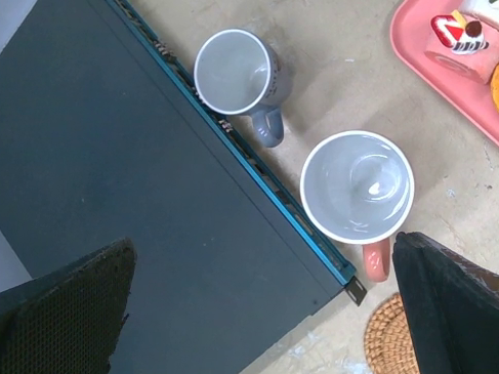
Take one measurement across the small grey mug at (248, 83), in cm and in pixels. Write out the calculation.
Real size: about 6.4 cm
Edge pixels: (227, 114), (272, 50)
Size in the image = sqrt((272 - 227)^2 + (114 - 50)^2) = 78 px
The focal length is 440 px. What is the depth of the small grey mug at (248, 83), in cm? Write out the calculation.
Distance from the camera = focal length * real size / size in the image = 440 * 6.4 / 78 = 36.1 cm
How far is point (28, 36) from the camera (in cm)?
48.3
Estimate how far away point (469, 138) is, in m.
0.382
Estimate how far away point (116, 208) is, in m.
0.454
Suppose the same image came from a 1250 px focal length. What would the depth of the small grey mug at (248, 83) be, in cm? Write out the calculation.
Distance from the camera = focal length * real size / size in the image = 1250 * 6.4 / 78 = 102.6 cm
